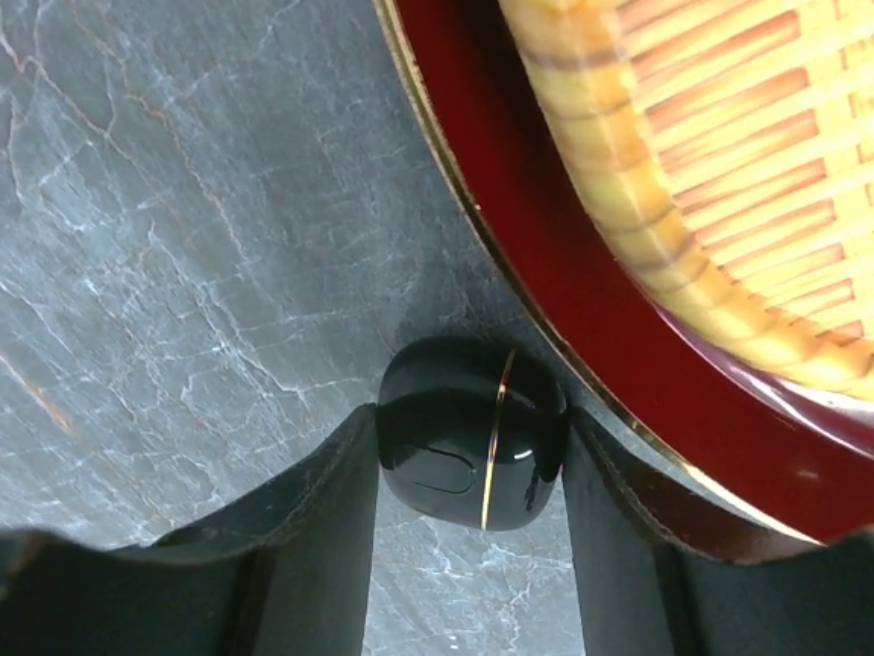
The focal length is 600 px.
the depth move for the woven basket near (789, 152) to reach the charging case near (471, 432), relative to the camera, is farther
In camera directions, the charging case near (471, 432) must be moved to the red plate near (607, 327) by 1.0 in to the right, 0.9 in up and 0.8 in back.
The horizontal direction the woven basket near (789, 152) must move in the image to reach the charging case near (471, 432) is left.
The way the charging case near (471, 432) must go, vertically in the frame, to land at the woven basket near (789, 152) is up.
